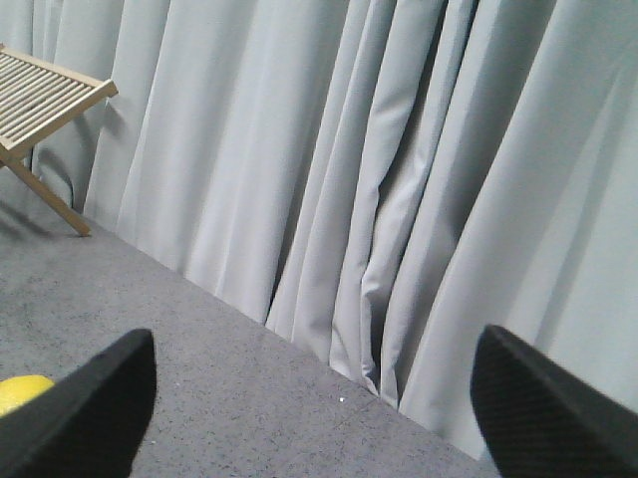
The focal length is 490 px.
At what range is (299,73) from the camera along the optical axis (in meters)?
0.673

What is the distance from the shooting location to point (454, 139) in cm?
53.8

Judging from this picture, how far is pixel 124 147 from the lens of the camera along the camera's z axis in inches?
35.12

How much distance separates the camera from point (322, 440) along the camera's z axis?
0.515 metres

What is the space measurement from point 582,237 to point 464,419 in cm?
25.0

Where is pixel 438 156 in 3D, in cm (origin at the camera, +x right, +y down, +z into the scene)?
(13.0, -8.0, 55.0)

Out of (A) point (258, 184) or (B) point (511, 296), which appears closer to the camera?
(B) point (511, 296)

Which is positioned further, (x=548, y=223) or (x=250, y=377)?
(x=250, y=377)

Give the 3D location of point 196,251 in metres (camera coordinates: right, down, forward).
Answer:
(-0.213, 0.039, 0.829)

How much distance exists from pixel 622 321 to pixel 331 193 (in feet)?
1.142

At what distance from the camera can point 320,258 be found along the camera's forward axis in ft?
2.140

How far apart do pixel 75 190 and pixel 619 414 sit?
107.6 centimetres

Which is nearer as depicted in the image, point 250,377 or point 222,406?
point 222,406

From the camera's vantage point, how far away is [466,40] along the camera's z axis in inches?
21.29

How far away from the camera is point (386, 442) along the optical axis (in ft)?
1.779

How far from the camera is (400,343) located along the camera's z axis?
59.6cm

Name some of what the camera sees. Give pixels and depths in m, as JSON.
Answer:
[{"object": "slatted wooden rack", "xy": [40, 100], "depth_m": 0.834}]

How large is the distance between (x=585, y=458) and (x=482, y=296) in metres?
0.501
